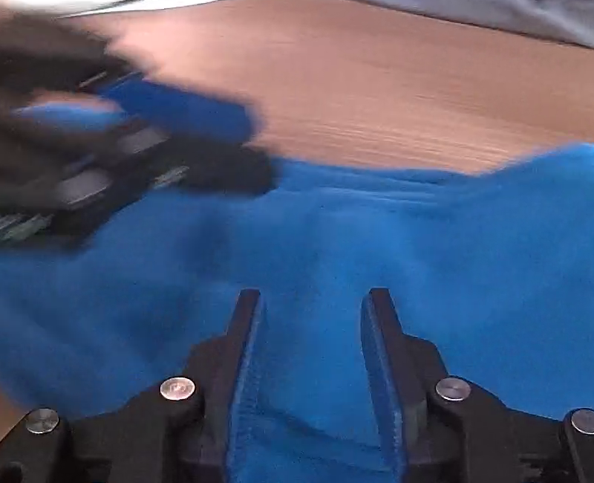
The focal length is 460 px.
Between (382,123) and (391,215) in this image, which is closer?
(391,215)

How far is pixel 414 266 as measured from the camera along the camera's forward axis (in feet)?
0.561

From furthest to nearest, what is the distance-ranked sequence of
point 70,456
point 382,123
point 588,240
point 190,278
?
point 382,123 > point 190,278 > point 588,240 > point 70,456

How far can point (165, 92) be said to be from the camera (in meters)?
0.136

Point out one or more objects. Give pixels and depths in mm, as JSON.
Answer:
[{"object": "wooden desk", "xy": [456, 82], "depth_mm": 303}]

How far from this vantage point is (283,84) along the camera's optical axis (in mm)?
316

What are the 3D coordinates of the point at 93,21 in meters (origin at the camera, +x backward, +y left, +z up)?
(-0.423, 0.228, 0.232)

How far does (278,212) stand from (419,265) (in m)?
0.062

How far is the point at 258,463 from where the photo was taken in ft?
0.500

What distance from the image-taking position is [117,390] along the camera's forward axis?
15.8cm

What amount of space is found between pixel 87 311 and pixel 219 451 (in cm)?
13.1

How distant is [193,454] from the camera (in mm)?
67

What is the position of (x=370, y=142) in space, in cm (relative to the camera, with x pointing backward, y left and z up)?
(-27.1, -4.5, 6.0)

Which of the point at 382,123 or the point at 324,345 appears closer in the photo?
the point at 324,345

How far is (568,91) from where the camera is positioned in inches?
11.44

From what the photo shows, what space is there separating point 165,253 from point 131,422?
0.124 metres

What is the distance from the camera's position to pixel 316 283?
17.3 centimetres

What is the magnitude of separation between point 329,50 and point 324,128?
0.098m
